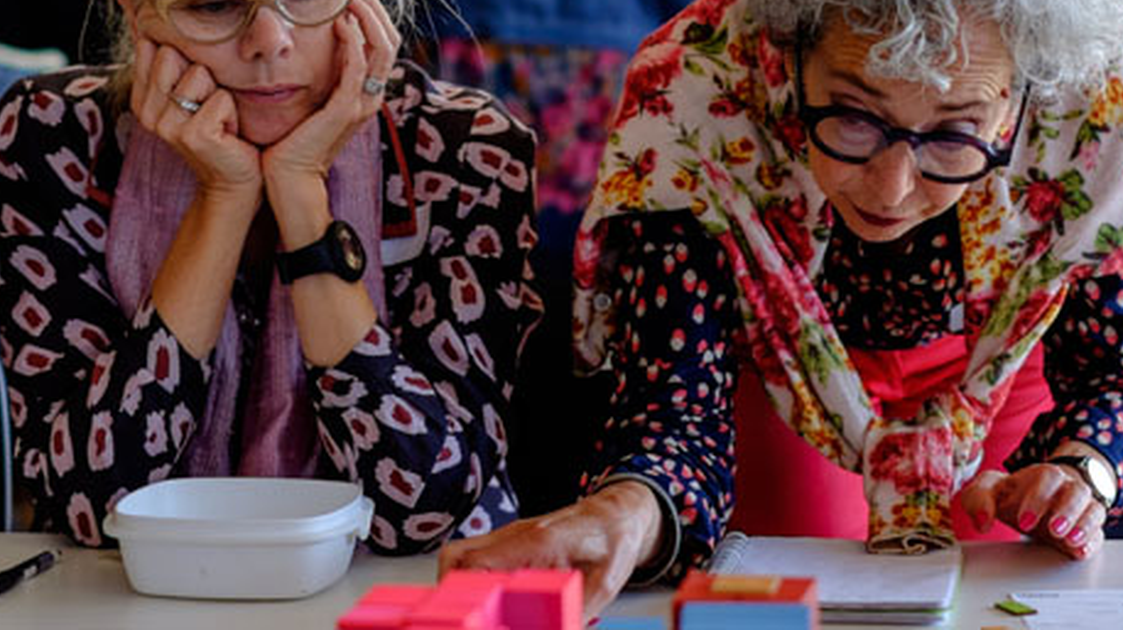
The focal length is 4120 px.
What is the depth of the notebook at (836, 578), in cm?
242.6
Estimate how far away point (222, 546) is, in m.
2.382
